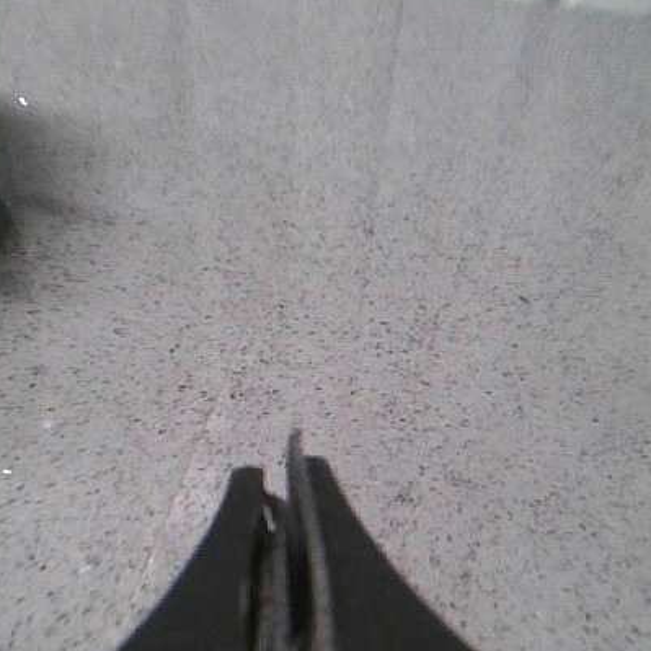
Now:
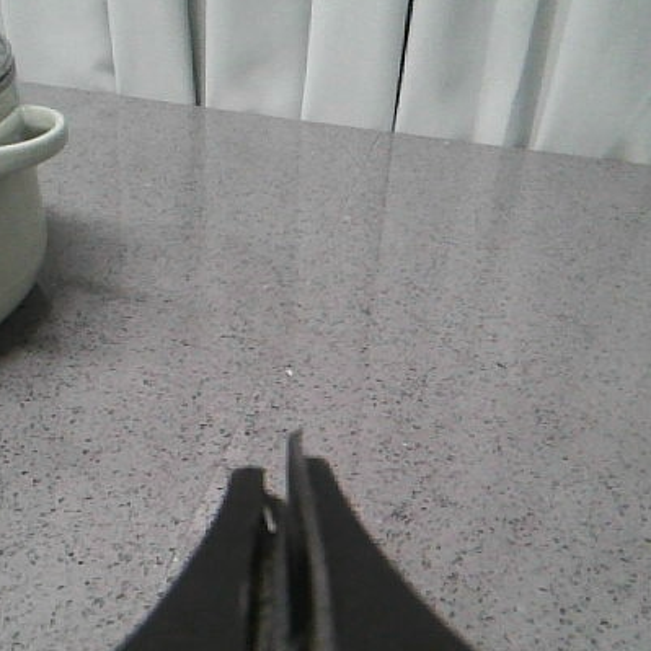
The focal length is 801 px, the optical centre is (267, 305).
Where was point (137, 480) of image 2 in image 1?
[107, 460]
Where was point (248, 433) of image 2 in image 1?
[234, 396]
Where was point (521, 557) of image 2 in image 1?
[542, 549]
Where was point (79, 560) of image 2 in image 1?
[41, 564]
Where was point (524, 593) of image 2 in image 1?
[545, 595]
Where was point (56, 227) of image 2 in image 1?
[10, 126]
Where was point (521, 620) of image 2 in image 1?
[541, 630]
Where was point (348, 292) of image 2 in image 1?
[350, 205]
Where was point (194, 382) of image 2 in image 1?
[173, 329]
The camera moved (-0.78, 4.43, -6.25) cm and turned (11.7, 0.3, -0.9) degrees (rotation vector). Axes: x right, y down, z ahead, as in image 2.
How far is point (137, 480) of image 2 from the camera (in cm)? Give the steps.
In image 1: (107, 460)
Lens distortion: small
Without the rotation = (107, 460) rotated by (-11.7, -0.3, 0.9) degrees = (88, 637)
Parallax in y = 637 - 480 = 157 px
Pixels from centre = 637 - 305 = 332 px
Depth = (focal length × move down - pixels from centre × move ahead) / parallax = (801 × 4.43 - 332 × (-6.25)) / 157 = (3548.43 - (-2075)) / 157 = 5623.43 / 157 = 35.8 cm
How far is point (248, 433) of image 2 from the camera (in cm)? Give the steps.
In image 1: (234, 396)
Lens distortion: small
Without the rotation = (234, 396) rotated by (-11.7, -0.3, 0.9) degrees = (225, 568)
Parallax in y = 568 - 433 = 135 px
Pixels from centre = 568 - 305 = 263 px
Depth = (focal length × move down - pixels from centre × move ahead) / parallax = (801 × 4.43 - 263 × (-6.25)) / 135 = (3548.43 - (-1643.75)) / 135 = 5192.18 / 135 = 38.5 cm
